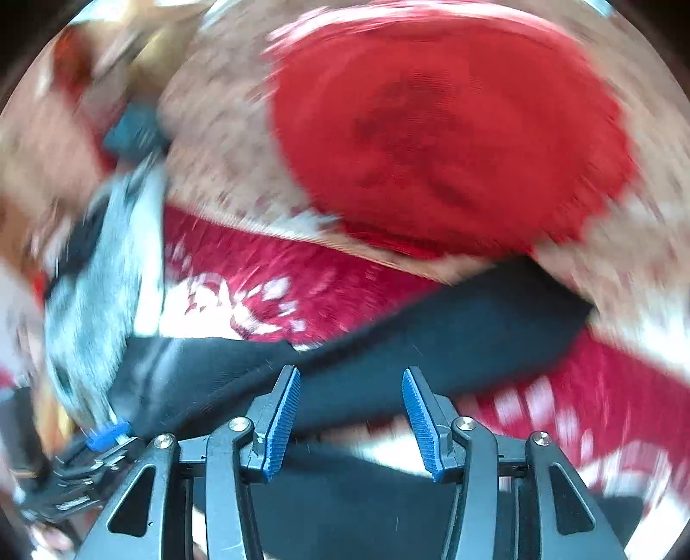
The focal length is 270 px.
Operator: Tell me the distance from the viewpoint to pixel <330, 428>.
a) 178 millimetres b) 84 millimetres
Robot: a
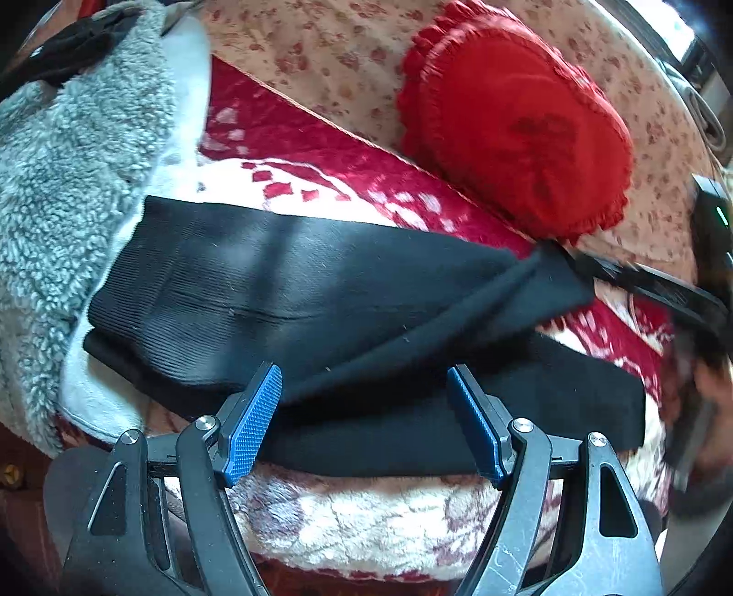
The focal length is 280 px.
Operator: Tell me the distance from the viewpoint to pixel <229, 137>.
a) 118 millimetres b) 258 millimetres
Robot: b
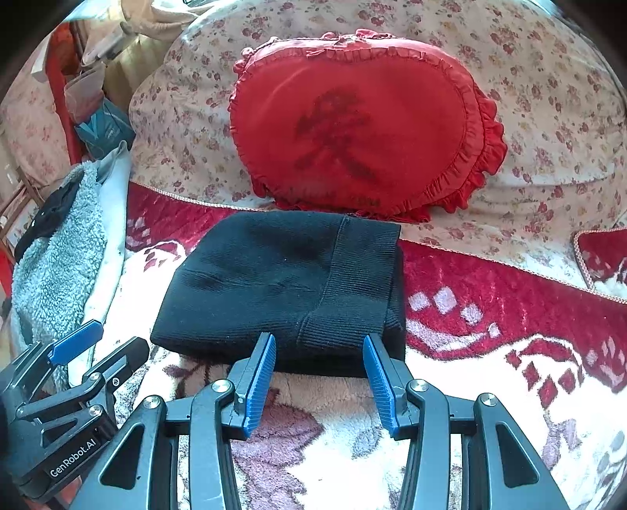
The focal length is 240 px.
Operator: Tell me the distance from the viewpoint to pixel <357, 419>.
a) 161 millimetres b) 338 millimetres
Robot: a
